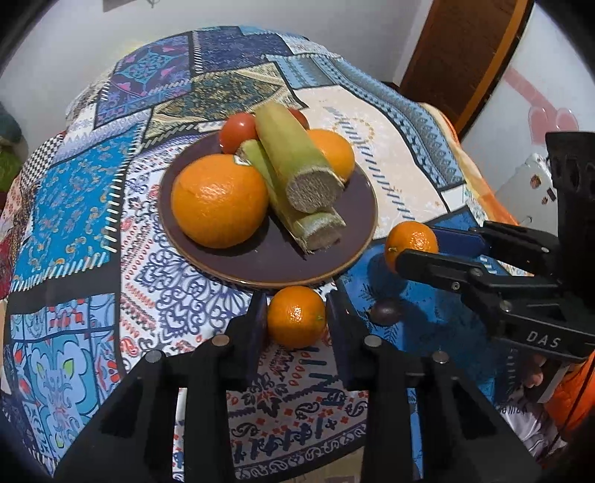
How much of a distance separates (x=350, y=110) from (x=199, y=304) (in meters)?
0.30

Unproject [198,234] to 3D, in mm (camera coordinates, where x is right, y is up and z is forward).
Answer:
(-61, 3, 130)

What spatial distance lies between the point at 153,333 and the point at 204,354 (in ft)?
0.28

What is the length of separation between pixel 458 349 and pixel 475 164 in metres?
1.25

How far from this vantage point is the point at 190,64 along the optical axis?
311mm

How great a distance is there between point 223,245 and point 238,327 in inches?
2.61

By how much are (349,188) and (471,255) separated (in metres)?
0.13

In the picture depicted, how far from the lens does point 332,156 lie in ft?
0.59

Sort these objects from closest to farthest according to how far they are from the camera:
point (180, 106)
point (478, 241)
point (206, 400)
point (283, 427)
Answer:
point (206, 400) → point (283, 427) → point (478, 241) → point (180, 106)

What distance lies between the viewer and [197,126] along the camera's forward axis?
0.24m

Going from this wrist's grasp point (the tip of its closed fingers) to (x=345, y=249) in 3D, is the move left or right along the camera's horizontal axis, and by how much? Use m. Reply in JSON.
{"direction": "right", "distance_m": 0.035}

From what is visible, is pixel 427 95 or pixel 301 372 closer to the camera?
pixel 301 372

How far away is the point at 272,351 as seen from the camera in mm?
128

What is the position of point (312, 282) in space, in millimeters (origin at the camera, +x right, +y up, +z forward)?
(9, -28, 147)

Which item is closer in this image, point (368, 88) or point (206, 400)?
point (206, 400)

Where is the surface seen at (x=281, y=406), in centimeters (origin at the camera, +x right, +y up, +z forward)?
(-1.0, -9.7, 10.6)

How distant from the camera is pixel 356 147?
0.25 m

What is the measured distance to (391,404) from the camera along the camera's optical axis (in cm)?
4.7

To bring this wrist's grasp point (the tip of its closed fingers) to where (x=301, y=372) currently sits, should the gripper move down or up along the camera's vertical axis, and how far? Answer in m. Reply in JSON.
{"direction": "down", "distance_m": 0.045}

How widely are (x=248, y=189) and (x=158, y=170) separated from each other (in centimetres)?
12.9

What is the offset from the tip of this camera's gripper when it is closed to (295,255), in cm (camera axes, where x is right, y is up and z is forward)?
(-0.2, 2.3, 3.7)

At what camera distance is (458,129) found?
928 mm

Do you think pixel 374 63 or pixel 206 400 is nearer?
pixel 206 400

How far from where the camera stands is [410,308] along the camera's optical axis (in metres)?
0.16

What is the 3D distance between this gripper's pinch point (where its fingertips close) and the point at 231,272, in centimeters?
4.6

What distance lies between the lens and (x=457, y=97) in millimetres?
1222

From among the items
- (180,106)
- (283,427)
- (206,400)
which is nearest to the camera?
(206,400)
